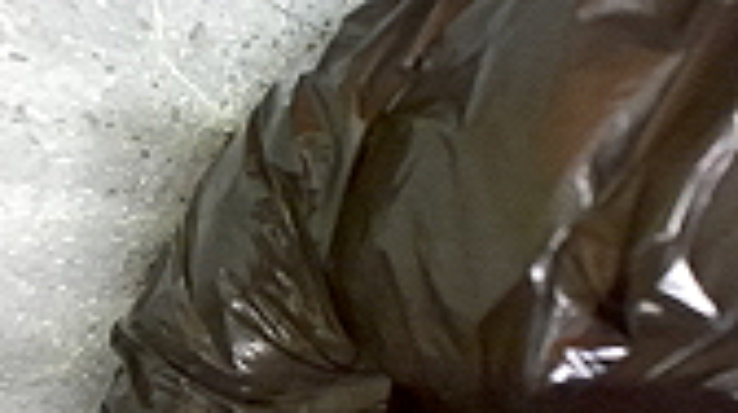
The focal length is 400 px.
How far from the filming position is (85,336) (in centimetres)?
24.9

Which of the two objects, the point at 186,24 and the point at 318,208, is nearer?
the point at 318,208

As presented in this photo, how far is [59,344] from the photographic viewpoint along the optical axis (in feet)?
0.797

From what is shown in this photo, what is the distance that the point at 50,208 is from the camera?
0.663 feet

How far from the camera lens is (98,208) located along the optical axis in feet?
0.702

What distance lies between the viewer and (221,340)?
0.476 feet

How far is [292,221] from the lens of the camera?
0.140 meters

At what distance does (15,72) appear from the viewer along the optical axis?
0.554 feet

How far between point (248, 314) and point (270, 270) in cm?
1.8

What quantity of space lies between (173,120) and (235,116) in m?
0.031

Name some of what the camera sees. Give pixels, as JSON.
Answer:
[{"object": "trash bag", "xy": [494, 221]}]

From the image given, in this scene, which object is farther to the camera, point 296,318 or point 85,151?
point 85,151

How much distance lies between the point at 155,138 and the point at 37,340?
14.4cm

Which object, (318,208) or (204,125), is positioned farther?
(204,125)

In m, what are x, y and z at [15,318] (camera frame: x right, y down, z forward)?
(-0.194, 0.062, 0.219)

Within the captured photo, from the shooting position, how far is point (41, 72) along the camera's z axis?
17.3 centimetres

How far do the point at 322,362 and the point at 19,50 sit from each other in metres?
0.179

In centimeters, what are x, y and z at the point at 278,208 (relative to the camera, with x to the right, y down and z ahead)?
(-3.2, 0.1, 14.3)
